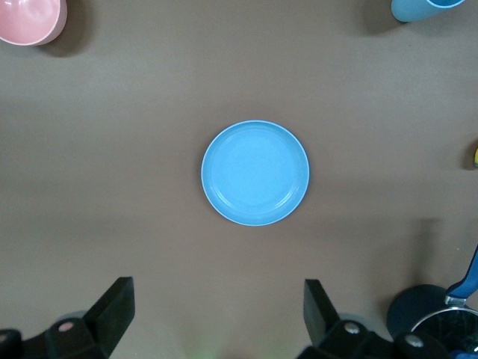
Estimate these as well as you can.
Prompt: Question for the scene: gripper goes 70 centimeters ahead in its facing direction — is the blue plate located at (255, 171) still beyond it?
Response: nope

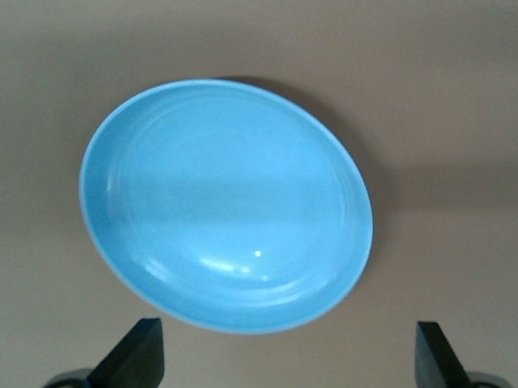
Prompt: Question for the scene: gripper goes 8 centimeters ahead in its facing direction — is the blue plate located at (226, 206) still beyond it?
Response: yep

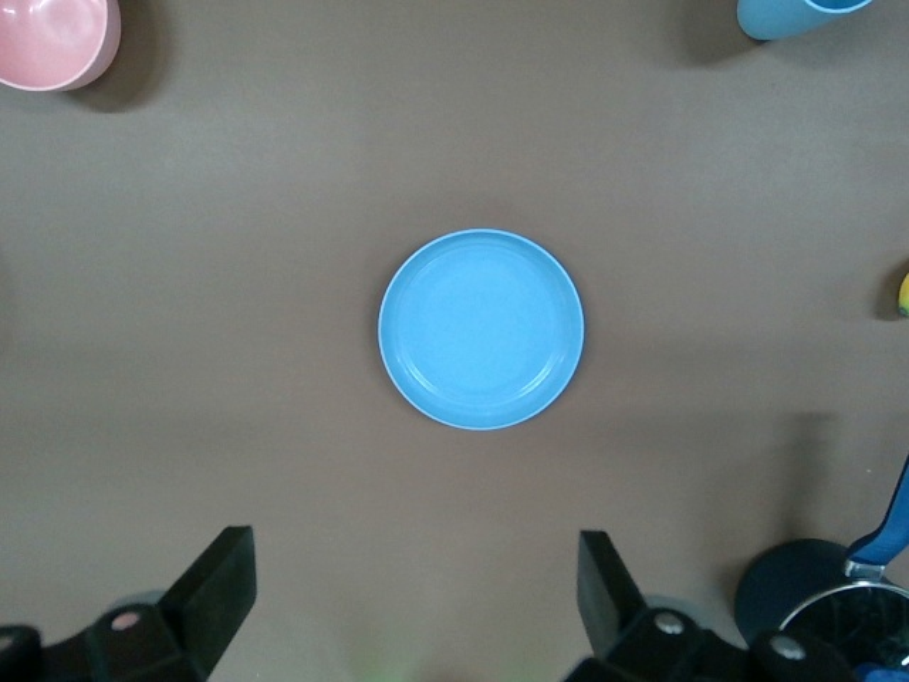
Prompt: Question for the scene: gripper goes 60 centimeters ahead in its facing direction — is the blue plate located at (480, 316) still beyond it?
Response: nope

